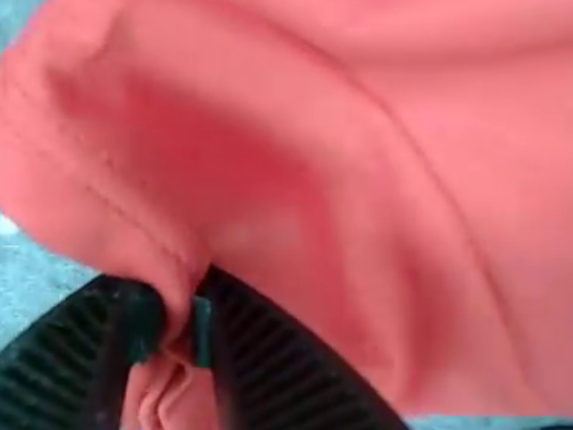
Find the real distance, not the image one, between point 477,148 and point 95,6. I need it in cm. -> 8.1 centimeters.
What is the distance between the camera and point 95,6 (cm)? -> 13.1 centimeters.
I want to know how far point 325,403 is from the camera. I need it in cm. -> 9.7 centimeters.
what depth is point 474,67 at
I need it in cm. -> 13.5 centimeters.
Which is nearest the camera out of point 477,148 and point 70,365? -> Point 70,365.
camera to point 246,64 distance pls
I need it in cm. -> 13.6 centimeters.
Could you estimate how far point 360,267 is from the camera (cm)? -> 15.6 centimeters.
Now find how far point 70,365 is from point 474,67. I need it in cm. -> 9.1 centimeters.
